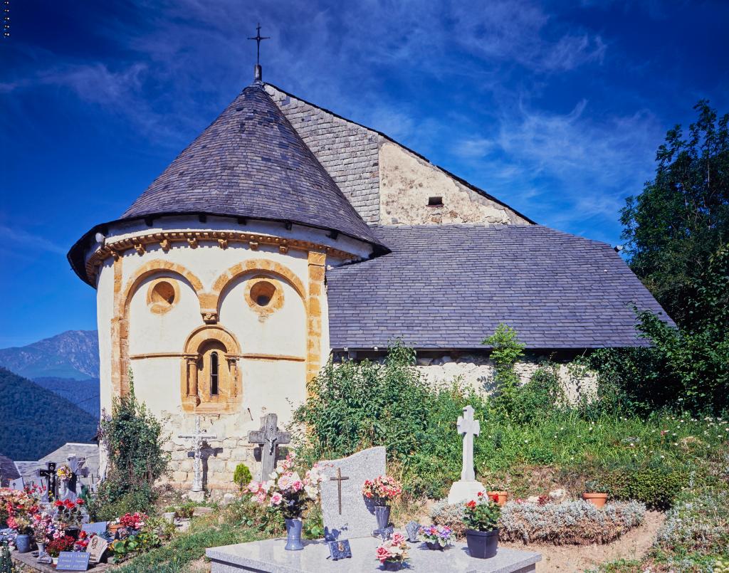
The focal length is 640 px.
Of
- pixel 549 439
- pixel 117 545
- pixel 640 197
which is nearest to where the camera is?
pixel 117 545

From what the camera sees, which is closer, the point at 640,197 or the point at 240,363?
the point at 240,363

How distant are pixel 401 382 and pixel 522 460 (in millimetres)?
2662

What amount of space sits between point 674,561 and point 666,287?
16.0m

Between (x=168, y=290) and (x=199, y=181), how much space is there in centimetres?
264

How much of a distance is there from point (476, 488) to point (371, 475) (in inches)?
73.3

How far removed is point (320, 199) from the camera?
15562mm

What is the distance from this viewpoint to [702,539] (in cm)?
756

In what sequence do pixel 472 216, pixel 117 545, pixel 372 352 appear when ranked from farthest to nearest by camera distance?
pixel 472 216 > pixel 372 352 > pixel 117 545

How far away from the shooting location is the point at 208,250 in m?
13.7

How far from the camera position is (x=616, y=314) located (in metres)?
14.2

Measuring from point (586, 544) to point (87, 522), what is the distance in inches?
321

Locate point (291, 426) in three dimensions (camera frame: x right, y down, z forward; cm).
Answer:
(-155, 296, 1350)

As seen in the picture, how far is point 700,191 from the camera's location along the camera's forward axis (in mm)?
28000

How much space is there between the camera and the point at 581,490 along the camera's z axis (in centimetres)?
948

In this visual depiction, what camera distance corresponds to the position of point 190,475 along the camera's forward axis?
1320 centimetres

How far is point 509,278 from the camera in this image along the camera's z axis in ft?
50.5

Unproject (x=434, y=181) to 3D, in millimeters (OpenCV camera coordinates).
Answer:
(2019, -3013, 18344)

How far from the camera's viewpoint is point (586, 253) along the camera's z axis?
16.7 m

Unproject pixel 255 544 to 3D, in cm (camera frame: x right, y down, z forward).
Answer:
(-134, 320, 788)

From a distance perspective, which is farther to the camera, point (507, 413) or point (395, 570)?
point (507, 413)

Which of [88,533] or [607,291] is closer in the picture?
[88,533]

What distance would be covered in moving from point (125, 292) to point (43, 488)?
5821mm
